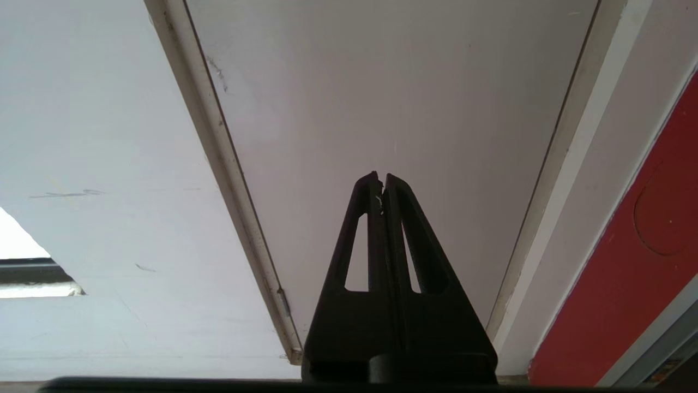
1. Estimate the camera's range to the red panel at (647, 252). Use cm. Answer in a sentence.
The distance between the lens and the red panel at (647, 252) is 52.4 centimetres.
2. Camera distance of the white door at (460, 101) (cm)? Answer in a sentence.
The camera depth at the white door at (460, 101) is 51.2 centimetres.
